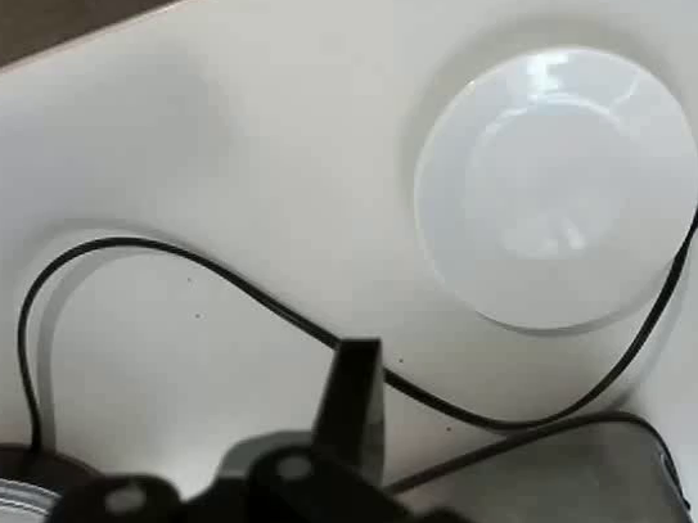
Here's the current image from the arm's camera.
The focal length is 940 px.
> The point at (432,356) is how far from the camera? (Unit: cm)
That's 59.6 cm.
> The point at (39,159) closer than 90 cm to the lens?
yes
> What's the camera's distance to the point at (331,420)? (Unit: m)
Around 0.132 m.
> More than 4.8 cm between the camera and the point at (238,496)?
yes
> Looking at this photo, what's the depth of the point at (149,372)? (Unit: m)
Somewhere near 0.593 m.
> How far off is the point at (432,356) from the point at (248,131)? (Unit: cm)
Roughly 18.1 cm in a straight line.
